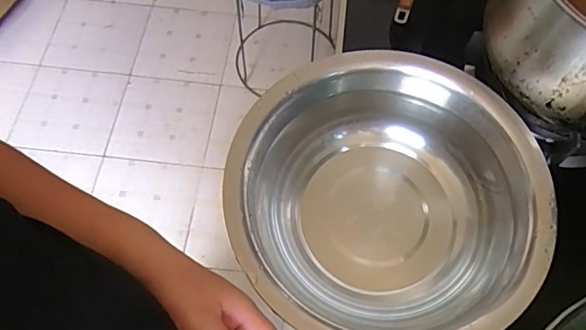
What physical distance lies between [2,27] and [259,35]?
91.8 centimetres

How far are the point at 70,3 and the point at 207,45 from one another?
1.892 feet

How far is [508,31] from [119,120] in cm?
132.3

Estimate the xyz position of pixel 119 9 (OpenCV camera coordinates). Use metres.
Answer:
(-0.638, -0.571, 1.784)

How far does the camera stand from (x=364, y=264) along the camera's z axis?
486 millimetres

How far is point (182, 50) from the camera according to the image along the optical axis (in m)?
1.67

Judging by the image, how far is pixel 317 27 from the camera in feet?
4.74

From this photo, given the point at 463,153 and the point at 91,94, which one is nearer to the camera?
the point at 463,153

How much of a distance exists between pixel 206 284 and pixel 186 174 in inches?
45.74

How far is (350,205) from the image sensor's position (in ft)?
1.68

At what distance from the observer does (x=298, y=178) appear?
20.26 inches

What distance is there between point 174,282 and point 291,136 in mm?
236

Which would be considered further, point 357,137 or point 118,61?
point 118,61

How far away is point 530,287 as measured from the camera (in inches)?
15.34

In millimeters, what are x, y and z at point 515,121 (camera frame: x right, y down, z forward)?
(228, -44, 467)

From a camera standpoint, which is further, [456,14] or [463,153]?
[456,14]

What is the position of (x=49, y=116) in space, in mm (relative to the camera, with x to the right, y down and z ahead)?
(-782, -155, 1562)

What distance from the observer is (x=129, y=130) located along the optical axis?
5.013ft

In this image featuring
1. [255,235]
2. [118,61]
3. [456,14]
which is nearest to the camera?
[255,235]

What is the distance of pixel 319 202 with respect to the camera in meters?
0.51

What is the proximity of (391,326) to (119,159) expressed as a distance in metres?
1.23

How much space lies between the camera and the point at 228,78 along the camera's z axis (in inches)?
62.80

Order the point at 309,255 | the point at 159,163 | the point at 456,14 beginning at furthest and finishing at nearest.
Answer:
the point at 159,163, the point at 456,14, the point at 309,255
